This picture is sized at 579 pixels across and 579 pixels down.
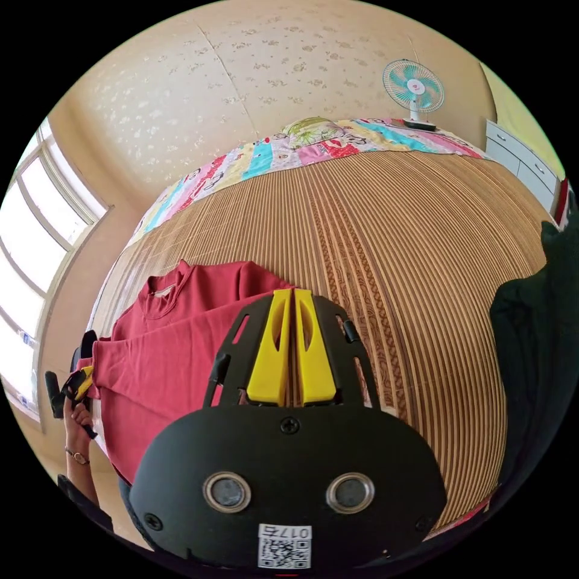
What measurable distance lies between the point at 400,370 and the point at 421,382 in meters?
0.030

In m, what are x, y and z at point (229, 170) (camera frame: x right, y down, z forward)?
(-0.310, -0.656, 0.719)

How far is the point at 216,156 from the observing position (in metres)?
1.034

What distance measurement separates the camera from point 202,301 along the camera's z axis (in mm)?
262

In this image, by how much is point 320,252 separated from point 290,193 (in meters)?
0.242

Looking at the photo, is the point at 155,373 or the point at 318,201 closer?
the point at 155,373

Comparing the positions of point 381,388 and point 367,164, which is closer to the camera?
point 381,388

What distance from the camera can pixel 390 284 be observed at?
8.16 inches

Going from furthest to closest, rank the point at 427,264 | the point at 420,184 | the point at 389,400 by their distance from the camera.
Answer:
the point at 420,184 > the point at 427,264 > the point at 389,400

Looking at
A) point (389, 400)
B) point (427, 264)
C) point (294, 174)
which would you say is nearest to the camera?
point (389, 400)

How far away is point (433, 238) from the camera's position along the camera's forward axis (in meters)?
0.216

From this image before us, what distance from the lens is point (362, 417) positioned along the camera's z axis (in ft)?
0.146

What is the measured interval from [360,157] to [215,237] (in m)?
0.534

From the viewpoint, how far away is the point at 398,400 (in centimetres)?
13.9

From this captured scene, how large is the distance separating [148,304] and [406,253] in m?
0.540

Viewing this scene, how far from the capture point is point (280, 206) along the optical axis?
379 millimetres

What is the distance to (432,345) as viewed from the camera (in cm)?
15.3

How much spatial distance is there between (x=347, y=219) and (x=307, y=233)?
0.083m

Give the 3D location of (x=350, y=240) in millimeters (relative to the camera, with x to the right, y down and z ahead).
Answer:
(105, -92, 266)

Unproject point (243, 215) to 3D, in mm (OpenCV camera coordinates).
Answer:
(-118, -209, 407)

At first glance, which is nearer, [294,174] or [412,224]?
[412,224]

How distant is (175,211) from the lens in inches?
25.59

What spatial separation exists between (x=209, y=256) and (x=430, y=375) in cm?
44.6
